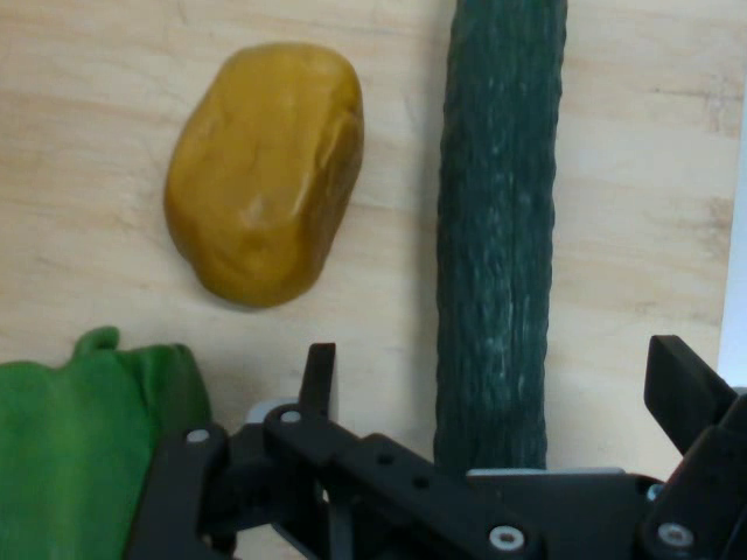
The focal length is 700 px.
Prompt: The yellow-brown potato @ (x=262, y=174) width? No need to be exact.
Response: Approximately 6 cm.

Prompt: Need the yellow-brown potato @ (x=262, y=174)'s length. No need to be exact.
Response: Somewhere around 9 cm.

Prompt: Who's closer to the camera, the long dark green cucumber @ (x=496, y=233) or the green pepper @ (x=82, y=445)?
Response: The green pepper is closest.

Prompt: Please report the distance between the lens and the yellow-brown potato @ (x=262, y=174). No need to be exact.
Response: The yellow-brown potato @ (x=262, y=174) sits about 22 cm away.

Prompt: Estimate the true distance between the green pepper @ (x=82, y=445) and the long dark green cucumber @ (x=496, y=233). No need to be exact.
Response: About 14 cm, straight-line.

